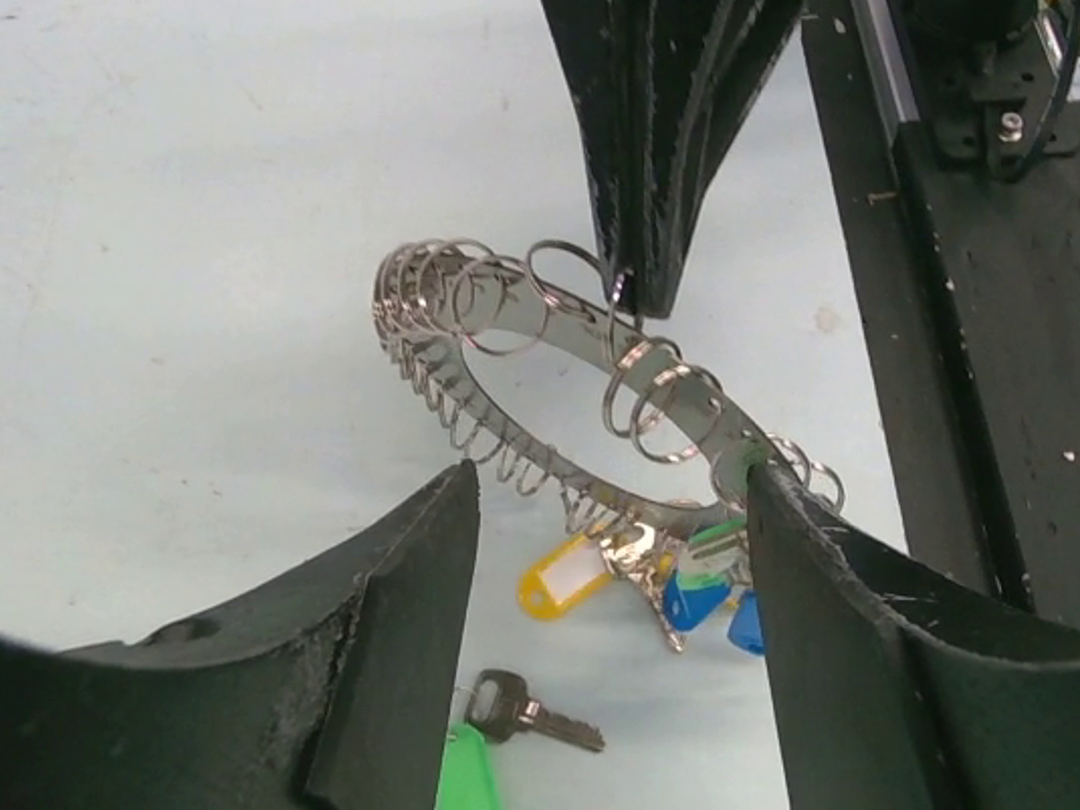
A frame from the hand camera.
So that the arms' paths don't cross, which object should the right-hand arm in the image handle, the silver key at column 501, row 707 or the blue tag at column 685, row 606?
The blue tag.
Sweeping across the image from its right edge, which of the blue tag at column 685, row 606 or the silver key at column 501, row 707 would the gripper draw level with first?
The blue tag.
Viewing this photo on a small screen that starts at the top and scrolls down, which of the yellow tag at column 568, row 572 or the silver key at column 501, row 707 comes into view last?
The silver key.
